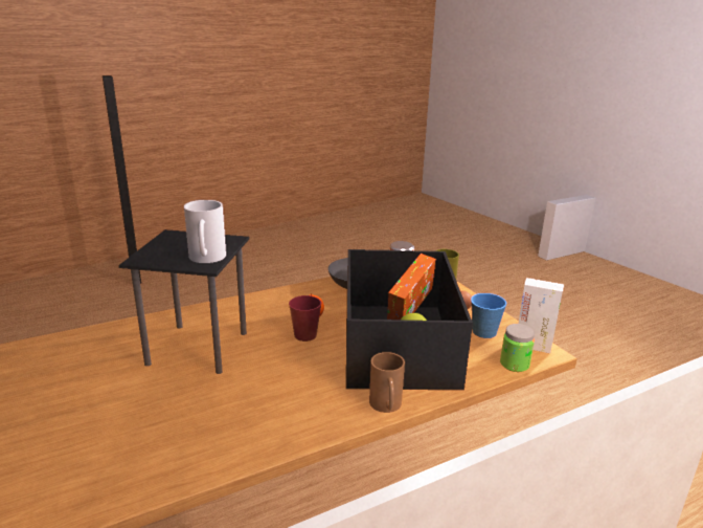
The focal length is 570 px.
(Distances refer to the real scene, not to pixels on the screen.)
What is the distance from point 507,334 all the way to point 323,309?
48.1cm

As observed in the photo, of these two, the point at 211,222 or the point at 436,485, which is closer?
the point at 436,485

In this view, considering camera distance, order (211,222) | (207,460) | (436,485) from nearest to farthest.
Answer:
(436,485)
(207,460)
(211,222)

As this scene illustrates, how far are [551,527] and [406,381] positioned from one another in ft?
1.341

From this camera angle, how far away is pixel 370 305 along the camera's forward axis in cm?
158.9

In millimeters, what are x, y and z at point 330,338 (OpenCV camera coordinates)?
(-53, 187, 1437)

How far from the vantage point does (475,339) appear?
1.446 metres

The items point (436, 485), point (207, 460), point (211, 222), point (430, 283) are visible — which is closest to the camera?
point (436, 485)

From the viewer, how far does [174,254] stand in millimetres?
1258

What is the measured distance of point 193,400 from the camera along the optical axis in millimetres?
1205

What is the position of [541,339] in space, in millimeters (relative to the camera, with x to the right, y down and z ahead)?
(464, 186, 1389)

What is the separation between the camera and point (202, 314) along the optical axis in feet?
5.033

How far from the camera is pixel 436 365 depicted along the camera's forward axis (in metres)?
1.226

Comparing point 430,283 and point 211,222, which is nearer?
point 211,222

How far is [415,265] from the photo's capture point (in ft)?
4.495

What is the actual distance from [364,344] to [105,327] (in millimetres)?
699

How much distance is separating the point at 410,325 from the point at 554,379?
5.264 ft

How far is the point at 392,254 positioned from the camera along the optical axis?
1526mm

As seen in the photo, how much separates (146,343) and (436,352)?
2.103 ft

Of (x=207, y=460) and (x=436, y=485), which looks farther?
(x=207, y=460)

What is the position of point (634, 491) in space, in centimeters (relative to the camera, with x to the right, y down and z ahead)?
(52.5, 42.3, 105.2)

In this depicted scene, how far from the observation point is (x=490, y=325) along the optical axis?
1.431 m

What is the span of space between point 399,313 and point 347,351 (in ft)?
0.563
